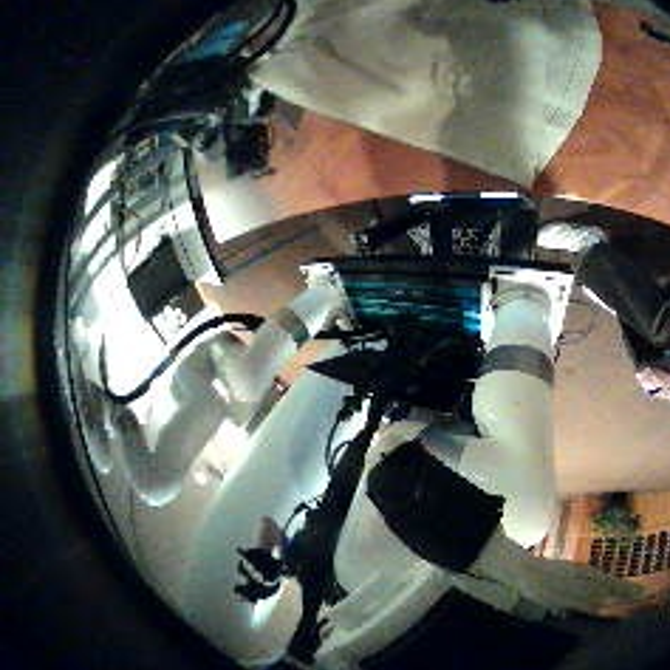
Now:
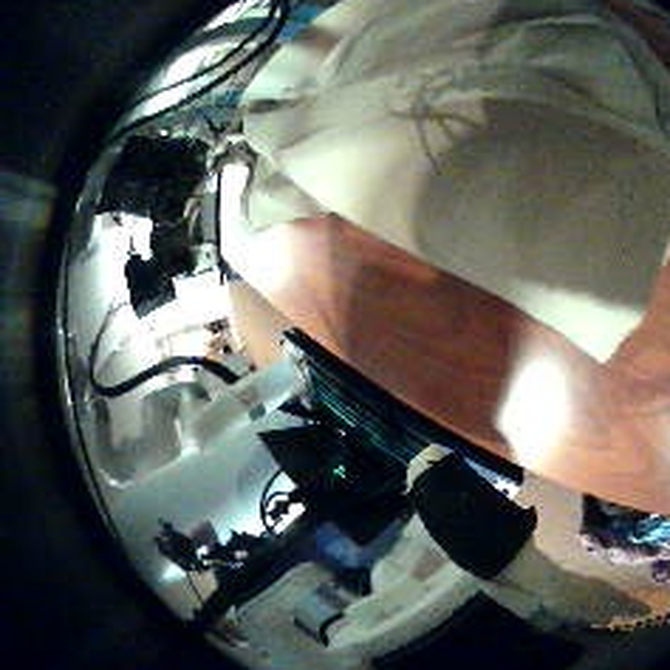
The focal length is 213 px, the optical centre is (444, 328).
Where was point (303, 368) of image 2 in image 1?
[336, 281]
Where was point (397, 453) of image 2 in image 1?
[450, 315]
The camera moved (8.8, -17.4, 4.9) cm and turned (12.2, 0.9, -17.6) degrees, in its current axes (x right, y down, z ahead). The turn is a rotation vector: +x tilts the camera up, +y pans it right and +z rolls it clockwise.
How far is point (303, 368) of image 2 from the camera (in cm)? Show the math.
In image 1: (336, 281)
Lens distortion: too large to triangulate
Depth by eye ≈ 42.3 cm
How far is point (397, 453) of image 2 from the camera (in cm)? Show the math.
In image 1: (450, 315)
Lens distortion: too large to triangulate
Depth by eye ≈ 36.4 cm
